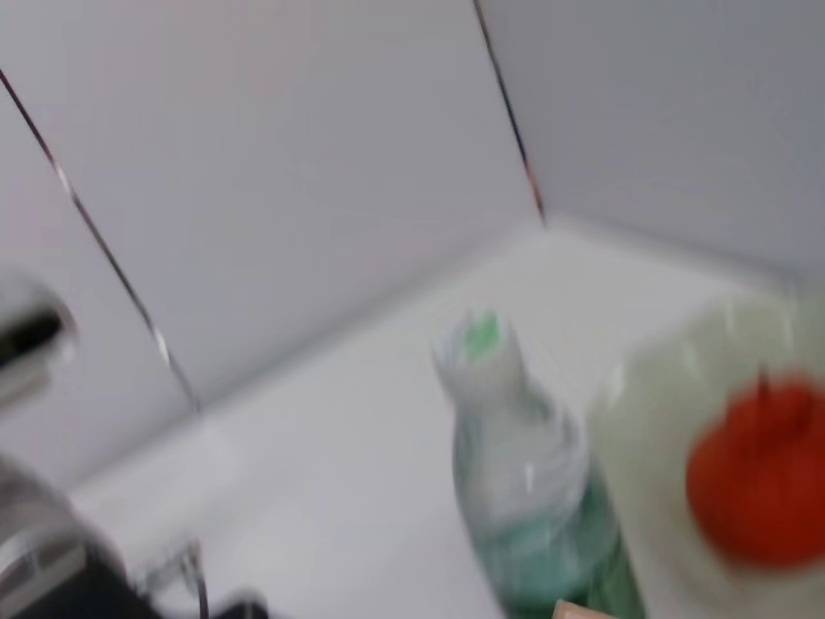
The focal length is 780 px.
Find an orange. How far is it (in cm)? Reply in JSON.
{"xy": [761, 471], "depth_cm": 36.7}
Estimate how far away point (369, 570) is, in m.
0.491
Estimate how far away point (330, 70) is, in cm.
72.6
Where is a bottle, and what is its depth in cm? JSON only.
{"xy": [531, 501], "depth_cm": 29.7}
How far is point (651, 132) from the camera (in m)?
0.622
